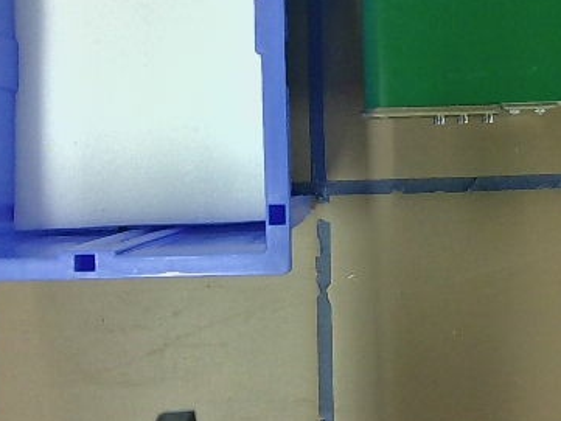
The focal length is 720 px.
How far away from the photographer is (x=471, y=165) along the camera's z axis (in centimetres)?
47.8

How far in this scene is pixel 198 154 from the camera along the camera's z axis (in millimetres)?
468

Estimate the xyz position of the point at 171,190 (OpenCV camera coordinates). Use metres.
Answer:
(-0.069, -0.013, 0.471)

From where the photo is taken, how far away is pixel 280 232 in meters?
0.362

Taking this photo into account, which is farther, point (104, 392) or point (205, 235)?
point (104, 392)

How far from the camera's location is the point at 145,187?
47.3cm

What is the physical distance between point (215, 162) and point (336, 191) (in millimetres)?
85

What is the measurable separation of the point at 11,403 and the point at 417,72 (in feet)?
1.179

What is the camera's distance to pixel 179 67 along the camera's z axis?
0.467 m

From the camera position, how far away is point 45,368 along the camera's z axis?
525mm

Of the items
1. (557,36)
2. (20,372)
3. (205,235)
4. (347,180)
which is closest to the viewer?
(557,36)

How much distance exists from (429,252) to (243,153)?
5.64 inches

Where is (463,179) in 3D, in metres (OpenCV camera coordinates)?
(0.125, -0.021, 0.480)

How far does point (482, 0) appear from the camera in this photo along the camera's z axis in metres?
0.405

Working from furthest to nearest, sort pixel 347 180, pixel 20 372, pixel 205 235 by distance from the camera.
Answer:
pixel 20 372 > pixel 347 180 > pixel 205 235

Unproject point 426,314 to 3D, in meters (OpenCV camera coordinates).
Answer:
(0.100, 0.071, 0.489)

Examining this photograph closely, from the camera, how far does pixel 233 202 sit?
1.530ft

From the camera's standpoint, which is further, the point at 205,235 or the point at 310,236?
the point at 310,236

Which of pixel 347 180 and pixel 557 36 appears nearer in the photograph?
pixel 557 36

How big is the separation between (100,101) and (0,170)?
0.074 m

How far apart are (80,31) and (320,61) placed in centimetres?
15.7

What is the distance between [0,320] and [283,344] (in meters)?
0.197

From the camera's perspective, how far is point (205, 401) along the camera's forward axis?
51.2 centimetres
